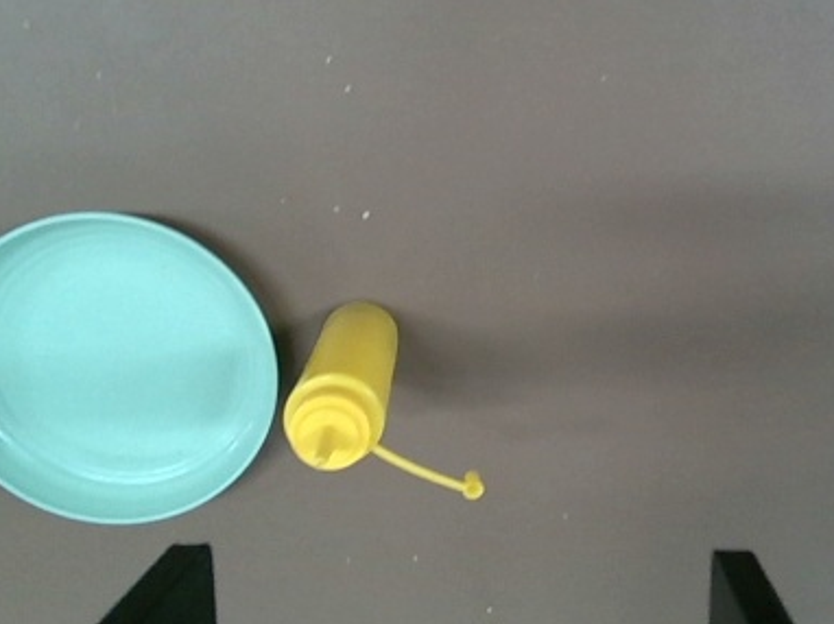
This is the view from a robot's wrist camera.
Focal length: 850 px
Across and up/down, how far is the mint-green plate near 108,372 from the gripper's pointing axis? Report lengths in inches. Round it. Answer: 10 to the left, 2 down
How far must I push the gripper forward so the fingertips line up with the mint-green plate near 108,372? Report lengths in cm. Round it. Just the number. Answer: 36
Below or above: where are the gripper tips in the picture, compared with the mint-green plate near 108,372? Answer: below
